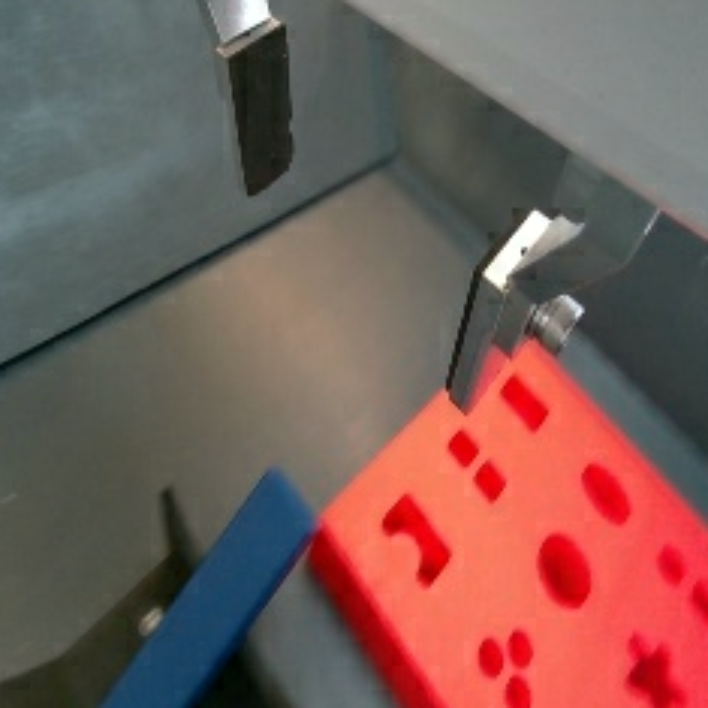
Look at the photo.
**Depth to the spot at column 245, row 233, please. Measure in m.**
0.460 m.

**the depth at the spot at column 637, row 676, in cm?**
29.3 cm.

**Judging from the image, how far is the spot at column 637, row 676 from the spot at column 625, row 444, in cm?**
13.6 cm.

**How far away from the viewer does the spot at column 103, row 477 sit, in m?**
0.321 m.

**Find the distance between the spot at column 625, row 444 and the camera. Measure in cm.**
38.1 cm.

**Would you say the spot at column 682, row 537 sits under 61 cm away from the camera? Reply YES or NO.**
YES.

